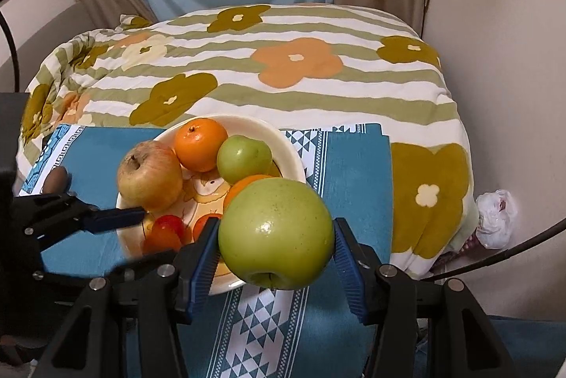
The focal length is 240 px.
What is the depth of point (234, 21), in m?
0.928
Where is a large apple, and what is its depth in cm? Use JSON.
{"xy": [275, 234], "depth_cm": 9.0}
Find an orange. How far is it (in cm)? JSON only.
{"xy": [198, 139], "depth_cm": 23.5}
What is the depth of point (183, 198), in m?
0.250
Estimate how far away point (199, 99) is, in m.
0.640
